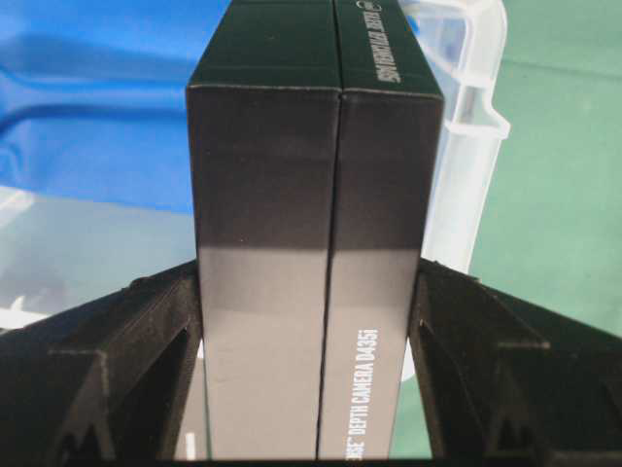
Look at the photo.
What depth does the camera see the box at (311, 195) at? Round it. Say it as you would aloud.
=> Twelve centimetres.
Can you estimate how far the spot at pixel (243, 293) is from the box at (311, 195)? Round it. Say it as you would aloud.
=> Three centimetres.
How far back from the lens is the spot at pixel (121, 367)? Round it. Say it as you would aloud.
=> Ten centimetres.
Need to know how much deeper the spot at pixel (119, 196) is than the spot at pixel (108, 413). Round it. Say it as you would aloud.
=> Thirty-three centimetres.
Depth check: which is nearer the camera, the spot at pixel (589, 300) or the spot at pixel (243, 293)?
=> The spot at pixel (243, 293).
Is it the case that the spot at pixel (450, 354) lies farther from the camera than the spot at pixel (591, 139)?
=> No.
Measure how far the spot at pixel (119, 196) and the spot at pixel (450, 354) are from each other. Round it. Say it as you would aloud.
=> Thirty-five centimetres.
